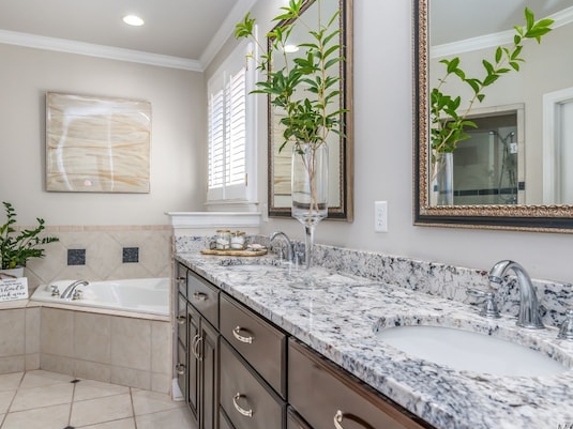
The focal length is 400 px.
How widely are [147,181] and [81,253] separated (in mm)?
882

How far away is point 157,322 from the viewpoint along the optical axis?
2.57m

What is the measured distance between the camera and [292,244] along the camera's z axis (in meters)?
2.17

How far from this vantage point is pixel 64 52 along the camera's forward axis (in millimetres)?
3590

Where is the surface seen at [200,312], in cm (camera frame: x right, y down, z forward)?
(-39, 44, 178)

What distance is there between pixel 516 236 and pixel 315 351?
0.63 metres

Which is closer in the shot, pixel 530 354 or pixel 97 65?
pixel 530 354

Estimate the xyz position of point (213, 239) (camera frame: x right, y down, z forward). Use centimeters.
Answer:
(-48, 16, 260)

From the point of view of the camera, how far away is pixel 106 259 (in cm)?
369

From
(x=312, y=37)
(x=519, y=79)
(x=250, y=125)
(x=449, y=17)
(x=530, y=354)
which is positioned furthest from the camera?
(x=250, y=125)

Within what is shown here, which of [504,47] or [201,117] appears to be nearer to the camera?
[504,47]

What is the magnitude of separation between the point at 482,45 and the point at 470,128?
236 mm

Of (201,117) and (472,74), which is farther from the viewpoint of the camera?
(201,117)

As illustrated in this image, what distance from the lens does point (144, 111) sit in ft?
12.6

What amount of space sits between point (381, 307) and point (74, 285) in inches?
122

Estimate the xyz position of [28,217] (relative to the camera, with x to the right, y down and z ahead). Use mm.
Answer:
(-2267, 29, 3460)

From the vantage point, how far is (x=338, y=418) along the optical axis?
0.72 meters

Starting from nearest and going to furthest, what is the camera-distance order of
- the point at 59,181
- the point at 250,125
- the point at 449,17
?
the point at 449,17, the point at 250,125, the point at 59,181

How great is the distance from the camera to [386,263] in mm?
1445

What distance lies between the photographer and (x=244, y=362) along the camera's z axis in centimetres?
123

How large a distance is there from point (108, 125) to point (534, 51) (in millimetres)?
3557

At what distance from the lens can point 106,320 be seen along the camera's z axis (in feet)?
8.89

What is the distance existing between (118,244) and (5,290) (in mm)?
960
